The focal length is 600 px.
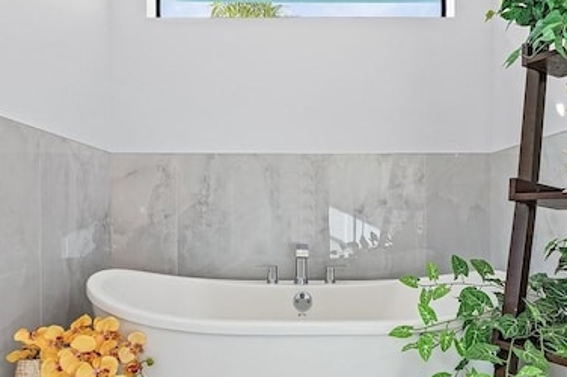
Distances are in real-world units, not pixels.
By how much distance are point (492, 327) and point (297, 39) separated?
1.78m

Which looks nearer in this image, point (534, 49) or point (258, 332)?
point (534, 49)

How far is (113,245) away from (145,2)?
43.7 inches

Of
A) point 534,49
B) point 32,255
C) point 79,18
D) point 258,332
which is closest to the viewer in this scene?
point 534,49

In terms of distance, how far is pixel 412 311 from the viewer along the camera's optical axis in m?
2.40

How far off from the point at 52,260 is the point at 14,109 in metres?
0.53

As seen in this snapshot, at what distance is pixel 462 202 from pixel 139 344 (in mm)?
1651

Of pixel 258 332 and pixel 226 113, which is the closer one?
pixel 258 332

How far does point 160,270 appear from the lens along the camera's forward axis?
2741 mm

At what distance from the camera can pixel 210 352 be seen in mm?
1587

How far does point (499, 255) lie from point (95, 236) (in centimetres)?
172

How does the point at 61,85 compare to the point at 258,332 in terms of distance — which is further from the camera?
the point at 61,85

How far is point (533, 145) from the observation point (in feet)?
4.64

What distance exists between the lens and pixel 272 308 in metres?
2.49

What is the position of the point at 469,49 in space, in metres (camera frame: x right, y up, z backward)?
(0.85, 0.64, -2.75)

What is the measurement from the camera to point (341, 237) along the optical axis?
2715 mm

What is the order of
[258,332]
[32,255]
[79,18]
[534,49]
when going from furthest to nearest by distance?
1. [79,18]
2. [32,255]
3. [258,332]
4. [534,49]

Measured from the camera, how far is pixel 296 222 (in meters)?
2.72

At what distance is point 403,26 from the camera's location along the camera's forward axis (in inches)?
109

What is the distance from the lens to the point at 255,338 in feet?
5.13

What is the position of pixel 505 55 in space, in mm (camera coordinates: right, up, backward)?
(941, 563, -2538)

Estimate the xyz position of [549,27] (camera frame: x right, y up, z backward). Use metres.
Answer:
(0.53, 0.32, -1.19)

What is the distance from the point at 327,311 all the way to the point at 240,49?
1238mm
